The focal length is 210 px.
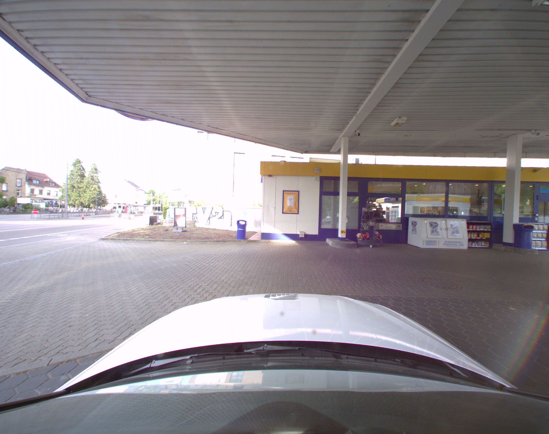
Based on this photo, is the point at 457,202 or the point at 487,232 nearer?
the point at 487,232

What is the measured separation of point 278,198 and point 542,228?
11.1 metres

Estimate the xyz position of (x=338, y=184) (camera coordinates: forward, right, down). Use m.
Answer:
(8.89, 2.63, -1.31)

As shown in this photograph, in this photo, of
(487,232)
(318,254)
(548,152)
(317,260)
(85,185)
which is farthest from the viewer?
(85,185)

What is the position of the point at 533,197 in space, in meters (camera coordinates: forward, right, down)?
(9.02, 11.22, -0.78)

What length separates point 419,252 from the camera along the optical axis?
7.39 meters

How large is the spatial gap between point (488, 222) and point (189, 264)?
11.9m

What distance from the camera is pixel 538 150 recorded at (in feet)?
33.2

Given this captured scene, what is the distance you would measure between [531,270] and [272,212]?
8.25m

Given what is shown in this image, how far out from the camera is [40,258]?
712 centimetres

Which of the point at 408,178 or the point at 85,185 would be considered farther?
the point at 85,185

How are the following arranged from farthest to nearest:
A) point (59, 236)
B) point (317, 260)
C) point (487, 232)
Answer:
point (59, 236)
point (487, 232)
point (317, 260)

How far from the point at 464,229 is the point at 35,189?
100912 millimetres

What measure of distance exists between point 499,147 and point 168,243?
1622cm

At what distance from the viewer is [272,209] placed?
9.38 m

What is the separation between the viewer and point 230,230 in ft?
51.9

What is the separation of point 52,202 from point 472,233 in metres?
89.9

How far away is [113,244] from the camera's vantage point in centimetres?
987

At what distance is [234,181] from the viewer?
39.9 metres

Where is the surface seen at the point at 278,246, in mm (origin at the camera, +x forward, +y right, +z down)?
(8161, 12, 1215)

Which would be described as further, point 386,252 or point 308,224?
point 308,224

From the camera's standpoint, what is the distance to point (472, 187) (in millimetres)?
11043

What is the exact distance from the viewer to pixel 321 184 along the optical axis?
30.5 feet
